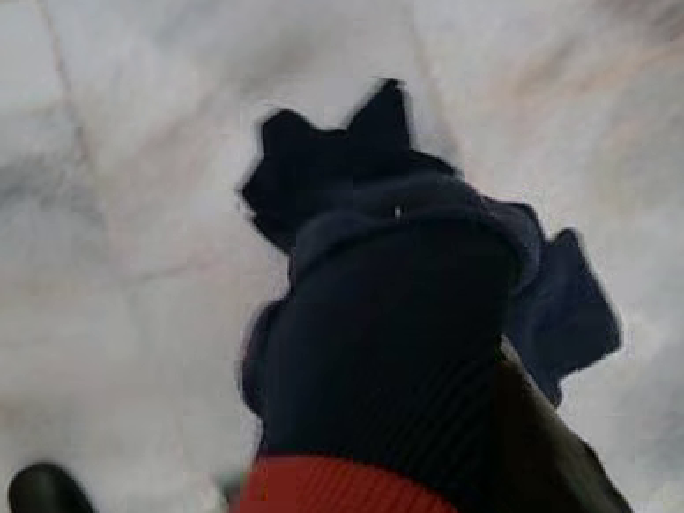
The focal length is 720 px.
Along the camera's viewing axis, the surface at x=445, y=32 is 66 centimetres out.
The estimated depth of the surface at x=543, y=53 from the camera is 66 centimetres.
In this image, the depth of the surface at x=46, y=422 is roughly 65 centimetres.
The scene depth at the surface at x=11, y=203 is 66 centimetres.
Measured from the camera, the surface at x=307, y=103 is 66 centimetres away.
The surface at x=163, y=247 lies at roughly 65 centimetres from the camera.
The depth of the surface at x=178, y=390 is 64 centimetres.
